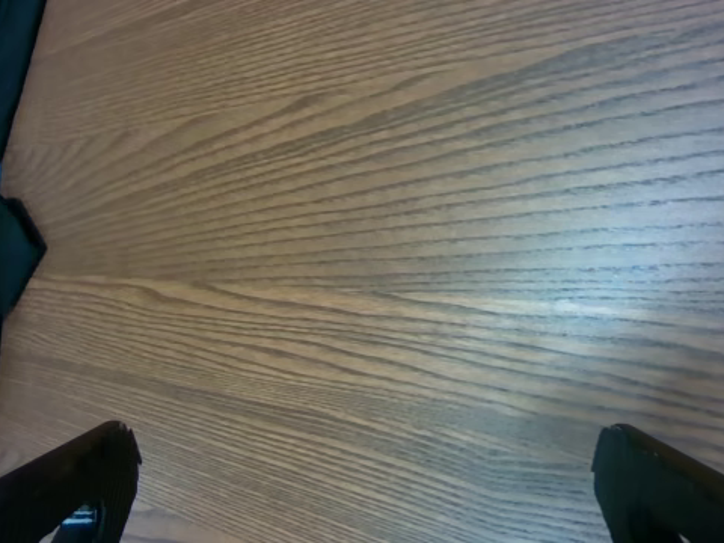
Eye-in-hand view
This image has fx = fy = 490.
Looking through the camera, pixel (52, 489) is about 2.8 inches away.
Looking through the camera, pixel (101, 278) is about 15.8 inches away.
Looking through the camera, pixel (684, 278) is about 7.9 inches away.
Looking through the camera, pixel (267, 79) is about 12.7 inches away.
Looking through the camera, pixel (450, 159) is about 10.1 inches away.
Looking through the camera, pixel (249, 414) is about 12.3 inches away.
